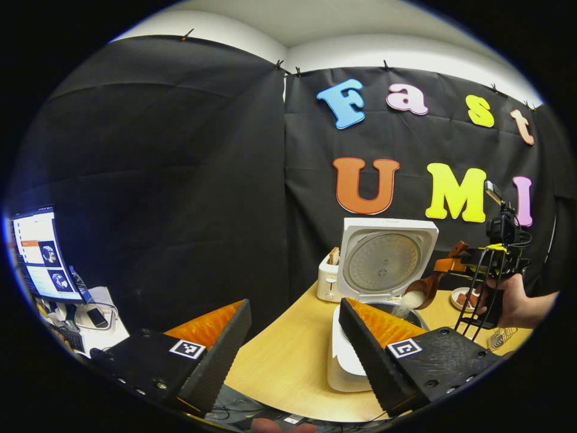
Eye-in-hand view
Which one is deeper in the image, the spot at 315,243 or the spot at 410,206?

the spot at 315,243

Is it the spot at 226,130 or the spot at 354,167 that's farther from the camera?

the spot at 354,167

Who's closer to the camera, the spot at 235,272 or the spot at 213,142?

the spot at 213,142

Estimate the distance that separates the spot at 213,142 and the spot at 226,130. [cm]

8.6 centimetres

